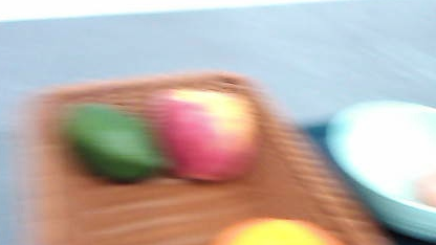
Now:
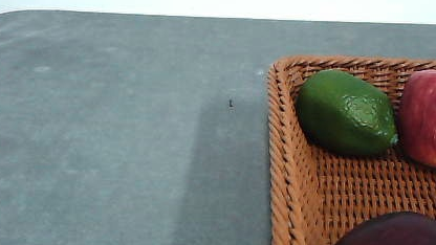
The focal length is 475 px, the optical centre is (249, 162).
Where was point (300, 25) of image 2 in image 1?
[73, 17]
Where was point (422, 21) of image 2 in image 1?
[195, 0]
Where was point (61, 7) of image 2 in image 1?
out of view
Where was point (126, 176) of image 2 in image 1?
out of view
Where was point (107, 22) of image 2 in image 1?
out of view
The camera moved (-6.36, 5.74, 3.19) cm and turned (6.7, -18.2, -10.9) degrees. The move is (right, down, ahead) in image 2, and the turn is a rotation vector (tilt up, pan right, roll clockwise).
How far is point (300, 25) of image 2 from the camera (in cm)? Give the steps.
Same point in image 1: (73, 17)
Lens distortion: small
Corrected for the turn = (73, 17) rotated by (-6.7, 18.2, 10.9) degrees = (256, 68)
Shift in x = 256 - 300 = -44 px
Pixels from centre = 256 - 249 = 7 px
Depth = (focal length · move right - pixels from centre · move ahead) / shift = (475 · (-6.36) - 7 · 3.19) / (-44) = (-3021 - 22.33) / (-44) = -3043.33 / (-44) = 69.2 cm
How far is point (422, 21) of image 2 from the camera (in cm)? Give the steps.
Same point in image 1: (195, 0)
Lens distortion: small
Corrected for the turn = (195, 0) rotated by (-6.7, 18.2, 10.9) degrees = (373, 64)
Shift in x = 373 - 422 = -49 px
Pixels from centre = 373 - 249 = 124 px
Depth = (focal length · move right - pixels from centre · move ahead) / shift = (475 · (-6.36) - 124 · 3.19) / (-49) = (-3021 - 395.56) / (-49) = -3416.56 / (-49) = 69.7 cm
